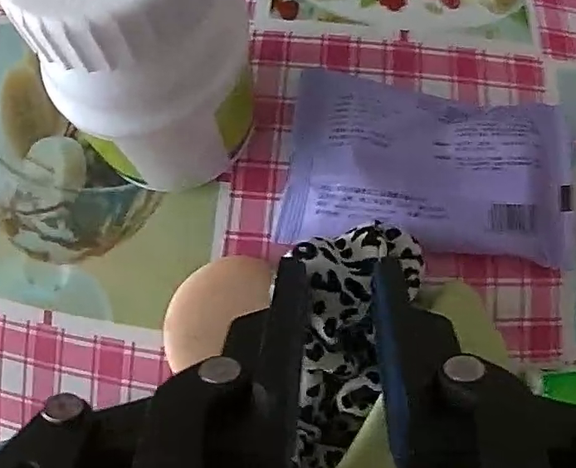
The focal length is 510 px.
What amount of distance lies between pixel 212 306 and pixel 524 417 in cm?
10.0

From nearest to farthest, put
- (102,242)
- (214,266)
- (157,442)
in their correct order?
(157,442) → (214,266) → (102,242)

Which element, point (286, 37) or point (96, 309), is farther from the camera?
point (286, 37)

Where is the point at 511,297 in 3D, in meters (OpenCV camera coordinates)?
(0.078, 0.025, 0.168)

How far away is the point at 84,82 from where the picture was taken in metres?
0.102

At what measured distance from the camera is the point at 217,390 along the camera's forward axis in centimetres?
8.0

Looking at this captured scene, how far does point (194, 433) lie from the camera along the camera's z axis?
0.233 ft

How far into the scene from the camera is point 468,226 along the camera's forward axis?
0.160 m

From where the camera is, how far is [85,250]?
17.5 centimetres

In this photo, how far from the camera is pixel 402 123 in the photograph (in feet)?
0.559

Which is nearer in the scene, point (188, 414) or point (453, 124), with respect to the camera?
point (188, 414)

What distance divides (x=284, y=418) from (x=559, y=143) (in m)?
0.148

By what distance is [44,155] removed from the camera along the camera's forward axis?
18.2 cm

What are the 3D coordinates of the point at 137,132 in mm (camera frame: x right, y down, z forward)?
(-37, -24, 120)

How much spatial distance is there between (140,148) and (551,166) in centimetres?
13.8

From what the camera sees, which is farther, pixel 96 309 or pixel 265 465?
pixel 96 309

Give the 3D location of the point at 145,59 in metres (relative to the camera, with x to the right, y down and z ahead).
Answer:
(-0.030, -0.034, 0.097)

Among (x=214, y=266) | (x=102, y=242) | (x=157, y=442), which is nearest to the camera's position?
(x=157, y=442)

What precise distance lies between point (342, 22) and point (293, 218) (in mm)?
83

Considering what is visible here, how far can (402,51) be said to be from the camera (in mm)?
189

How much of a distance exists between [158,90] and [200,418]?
0.071 m

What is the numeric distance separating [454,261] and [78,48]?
136mm

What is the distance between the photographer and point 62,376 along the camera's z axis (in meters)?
0.166
